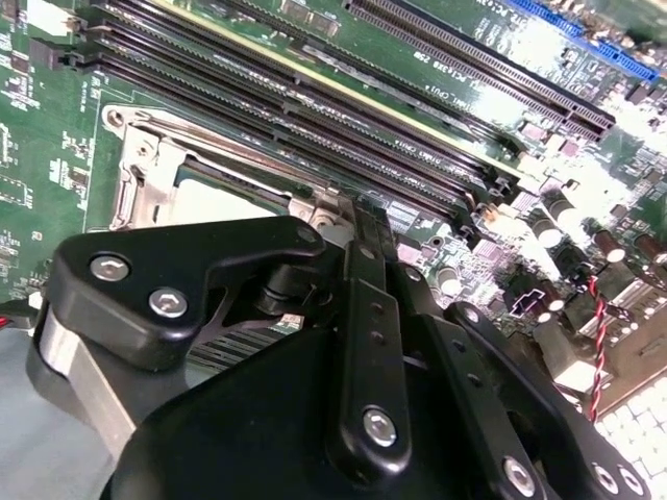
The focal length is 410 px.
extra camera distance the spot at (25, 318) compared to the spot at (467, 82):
4.4cm
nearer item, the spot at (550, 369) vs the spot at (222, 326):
The spot at (222, 326)
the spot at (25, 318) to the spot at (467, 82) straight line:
19.6cm
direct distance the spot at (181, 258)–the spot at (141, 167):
8.1cm
